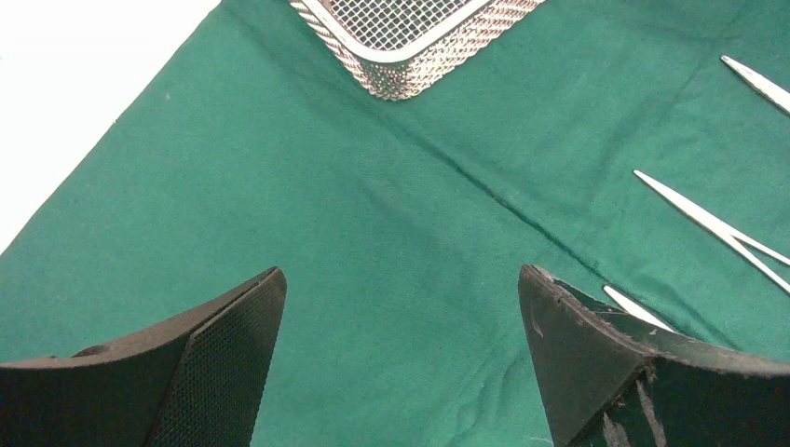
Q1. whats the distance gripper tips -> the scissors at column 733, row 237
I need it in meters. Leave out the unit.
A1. 0.218

